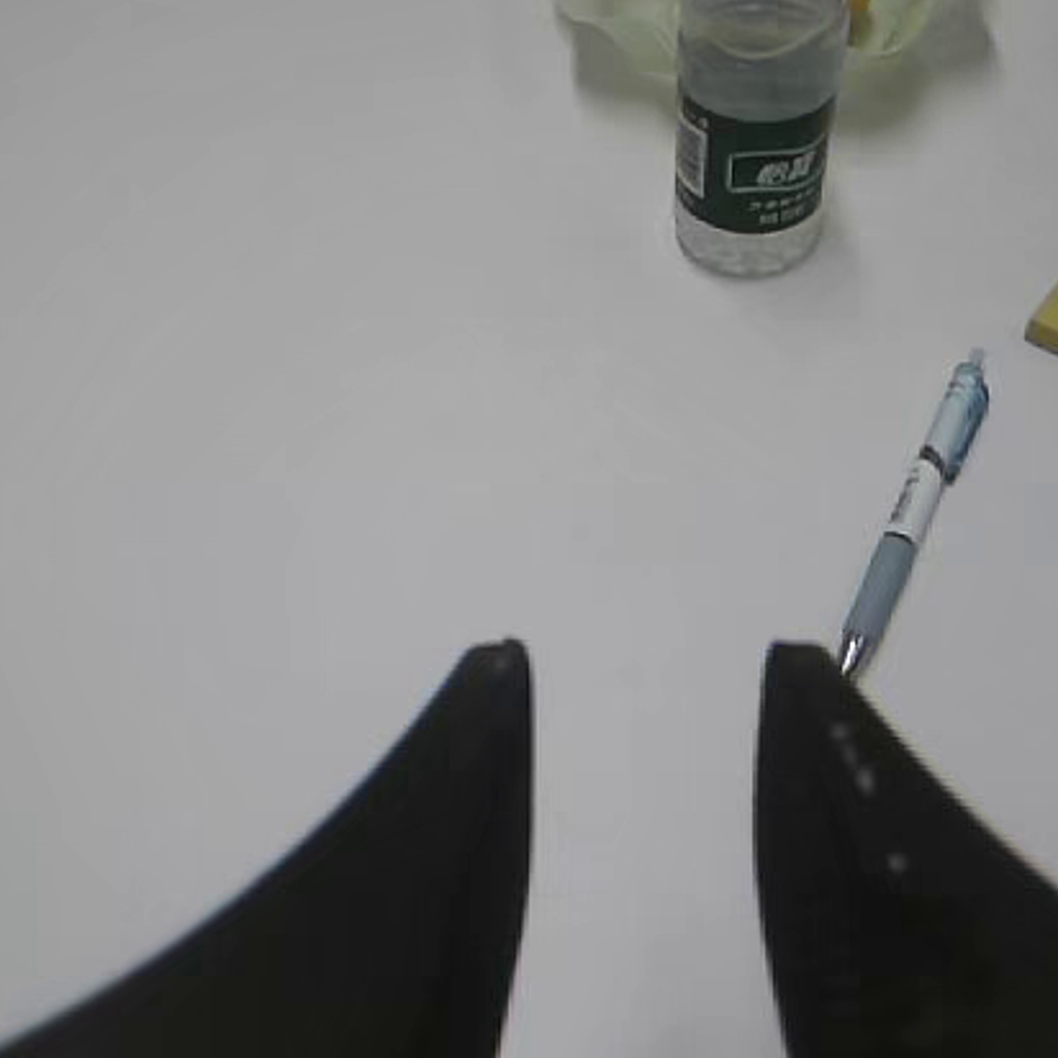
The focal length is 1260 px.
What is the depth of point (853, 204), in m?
0.53
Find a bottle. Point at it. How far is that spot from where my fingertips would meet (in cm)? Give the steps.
Where the fingertips would meet: at (637, 728), depth: about 12.0 cm
Bottle: at (763, 3), depth: about 41.9 cm
Forward = object depth - fingertip depth = 41.9 - 12.0 = 29.9 cm
Right of the fingertips: about 4.8 cm
Down from the fingertips: about -16.1 cm
Straight-line distance = sqrt(forward^2 + right^2 + down^2) = sqrt(29.9^2 + 4.8^2 + (-16.1)^2) = 34.3 cm
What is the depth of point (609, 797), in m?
0.36
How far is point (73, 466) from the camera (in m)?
0.45
